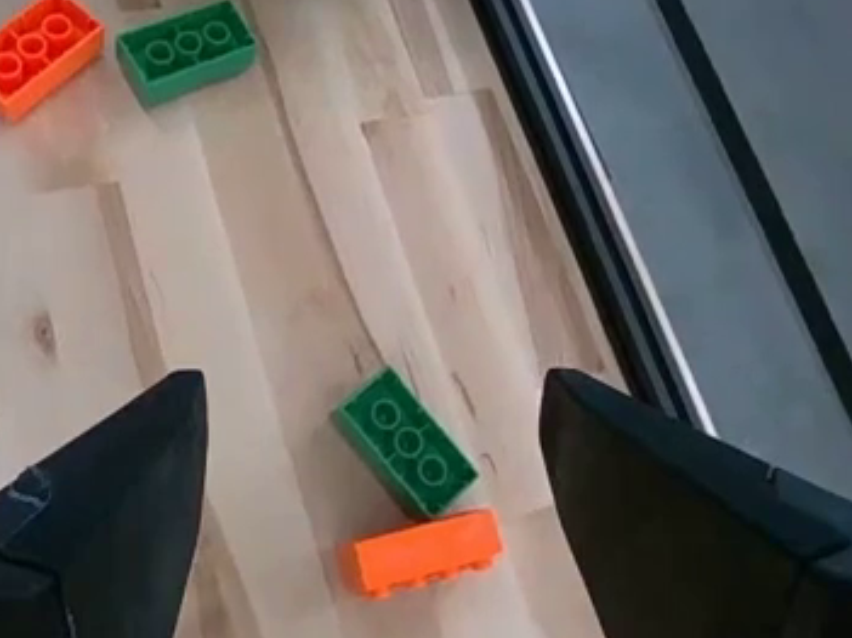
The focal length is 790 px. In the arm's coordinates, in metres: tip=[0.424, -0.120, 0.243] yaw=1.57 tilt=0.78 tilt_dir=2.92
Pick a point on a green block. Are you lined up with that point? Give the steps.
Green block: pixel (396, 435)
Where the gripper would land if it went straight down: (216, 541)
Offset right in the image ≈ 0.076 m
Offset up in the image ≈ 0.045 m
Image right, in the arm's axes = (cos(yaw), sin(yaw)) = (cos(1.57), sin(1.57)) = (0.001, 1.000)
Image up, in the arm's axes = (-sin(yaw), cos(yaw)) = (-1.000, 0.001)
Move = offset right × image right + offset up × image up = 0.076 × (0.001, 1.000) + 0.045 × (-1.000, 0.001) = (-0.045, 0.076) m
Goal = tip + move = (0.424, -0.120) + (-0.045, 0.076) = (0.379, -0.044) m
Length of the move = √((-0.045)² + 0.076²) = 0.088 m
Lined up (within 0.02 m)? 0.088 ≥ 0.02, so no
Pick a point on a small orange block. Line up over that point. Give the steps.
Small orange block: pixel (40, 49)
Where the gripper would land if it went straight down: (216, 541)
Offset right in the image ≈ -0.099 m
Offset up in the image ≈ 0.220 m
Image right, in the arm's axes = (cos(yaw), sin(yaw)) = (cos(1.57), sin(1.57)) = (0.001, 1.000)
Image up, in the arm's axes = (-sin(yaw), cos(yaw)) = (-1.000, 0.001)
Move = offset right × image right + offset up × image up = -0.099 × (0.001, 1.000) + 0.220 × (-1.000, 0.001) = (-0.220, -0.099) m
Goal = tip + move = (0.424, -0.120) + (-0.220, -0.099) = (0.204, -0.219) m
Length of the move = √((-0.220)² + (-0.099)²) = 0.241 m
Lined up already (within 0.02 m)? 0.241 ≥ 0.02, so no
